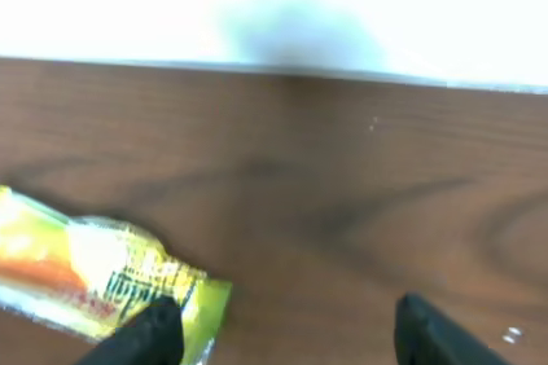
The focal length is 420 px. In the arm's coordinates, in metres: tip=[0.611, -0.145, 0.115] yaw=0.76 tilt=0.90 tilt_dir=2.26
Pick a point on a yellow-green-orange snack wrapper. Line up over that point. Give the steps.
Yellow-green-orange snack wrapper: at (62, 269)
Spot straight below the gripper: (256, 342)
Error right in the image ≈ -0.093 m
Error up in the image ≈ 0.029 m
Image right, in the arm's axes = (cos(yaw), sin(yaw)) = (cos(0.76), sin(0.76)) = (0.725, 0.689)
Image up, in the arm's axes = (-sin(yaw), cos(yaw)) = (-0.689, 0.725)
Move = error right × image right + error up × image up = -0.093 × (0.725, 0.689) + 0.029 × (-0.689, 0.725) = (-0.087, -0.043) m
Target = tip + move = (0.611, -0.145) + (-0.087, -0.043) = (0.524, -0.188) m
Distance to move = √((-0.087)² + (-0.043)²) = 0.097 m
Lined up before moving (within 0.02 m)? 0.097 ≥ 0.02, so no
